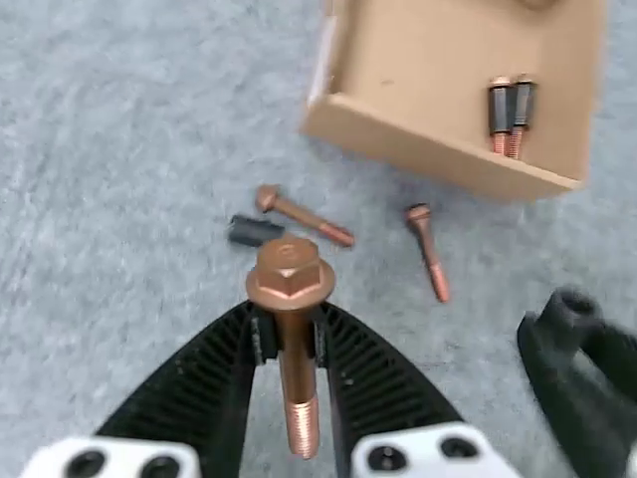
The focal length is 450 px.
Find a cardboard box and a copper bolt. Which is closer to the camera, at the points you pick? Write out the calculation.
Cardboard box: pixel (405, 67), depth ≈ 35.4 cm
Copper bolt: pixel (271, 199), depth ≈ 29.8 cm
Compare the depths: 29.8 < 35.4
Closer: copper bolt
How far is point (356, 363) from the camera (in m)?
0.10
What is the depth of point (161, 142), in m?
0.30
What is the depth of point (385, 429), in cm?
8.2
